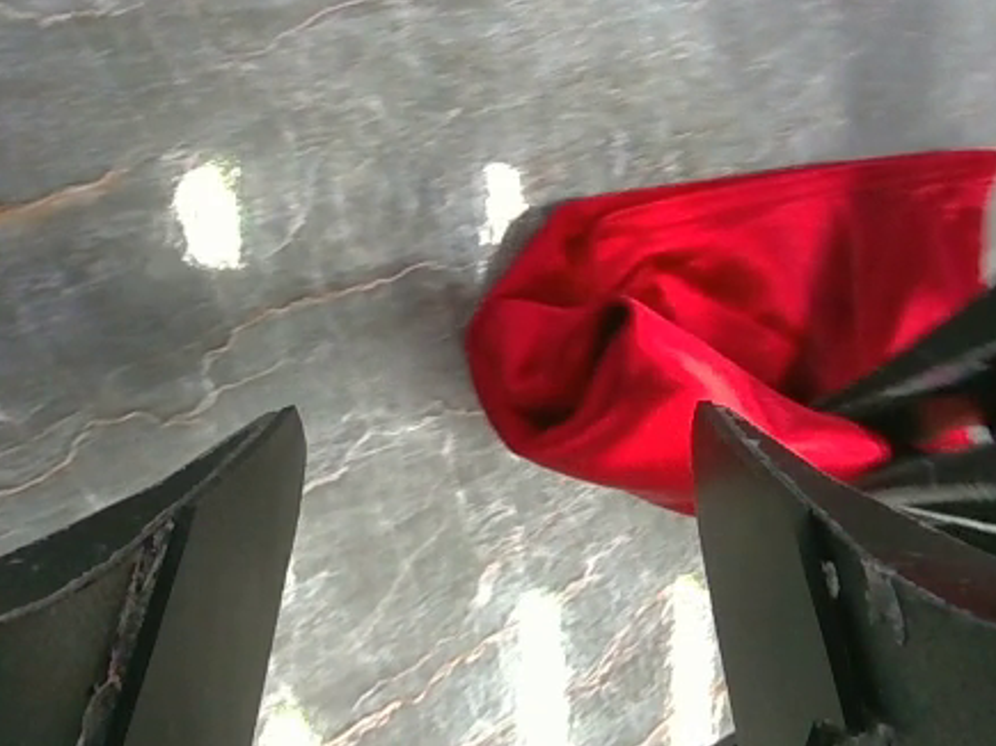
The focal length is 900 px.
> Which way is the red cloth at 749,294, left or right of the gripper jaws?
right
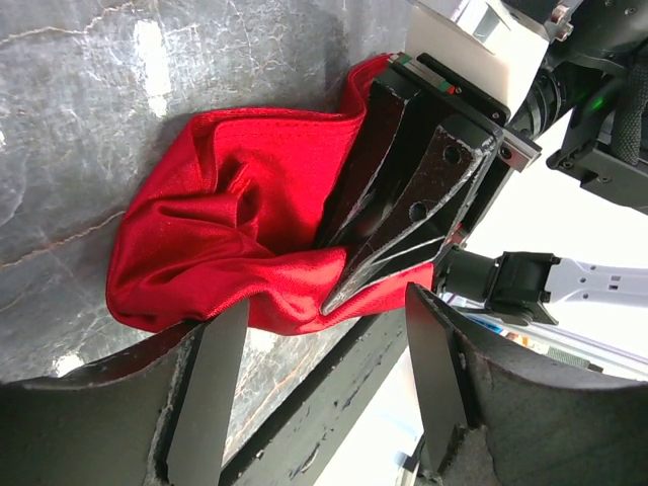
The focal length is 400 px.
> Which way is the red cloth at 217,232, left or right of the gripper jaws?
left
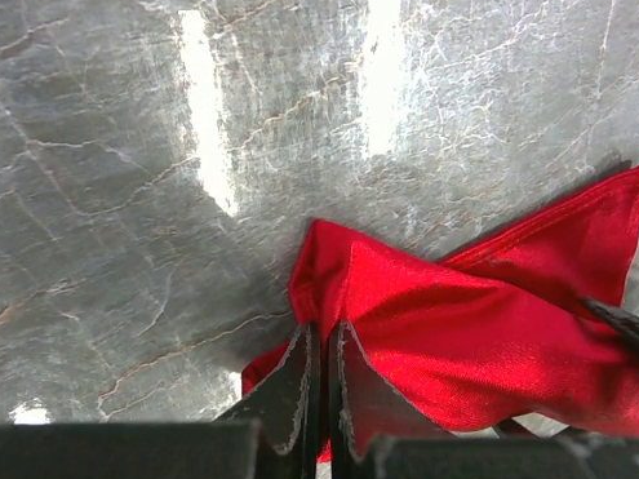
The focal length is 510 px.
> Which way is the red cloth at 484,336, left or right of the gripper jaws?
right
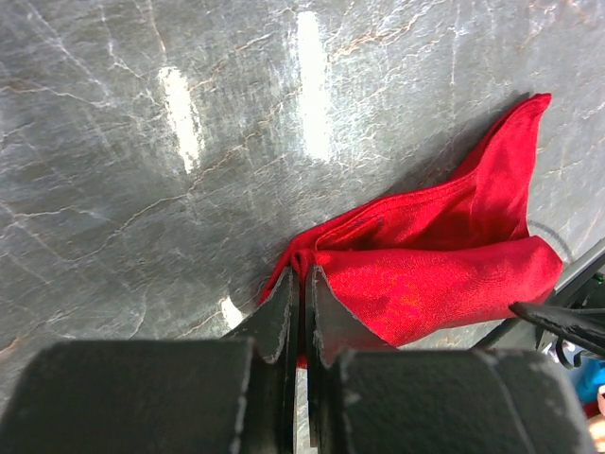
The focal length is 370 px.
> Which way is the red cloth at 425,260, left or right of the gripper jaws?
right
